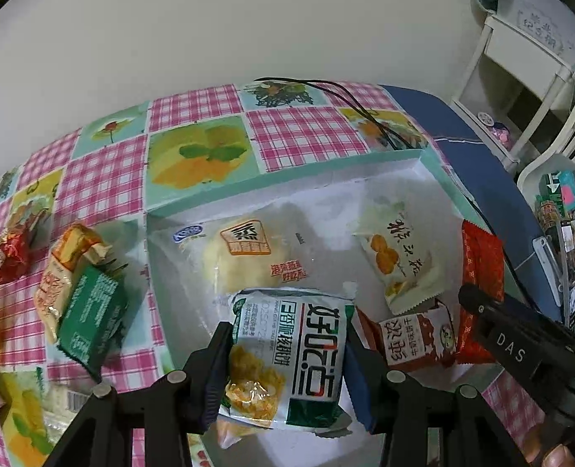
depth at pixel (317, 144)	10.9 inches
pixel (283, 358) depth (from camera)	3.6 inches
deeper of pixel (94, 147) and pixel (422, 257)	pixel (94, 147)
